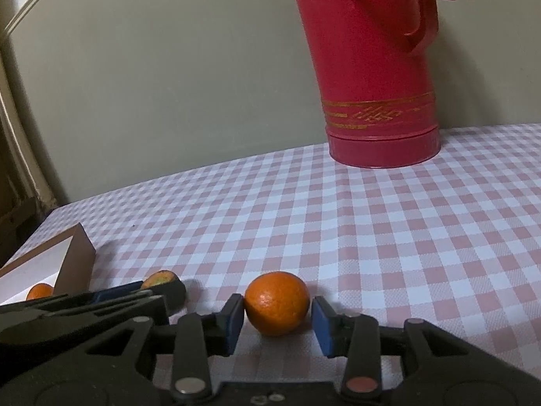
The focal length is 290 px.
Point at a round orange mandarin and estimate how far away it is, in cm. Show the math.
Position in the image: (276, 303)
Edge pixels: (271, 272), (284, 334)
Apparent size = sqrt((284 - 271)^2 + (334 - 272)^2) = 63 px
True size: about 3.2 cm
Distance = focal length * true size / apparent size = 290 * 3.2 / 63 = 14.7 cm
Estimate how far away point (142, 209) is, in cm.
39.1
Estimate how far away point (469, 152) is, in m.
0.293
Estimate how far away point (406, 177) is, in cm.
28.1
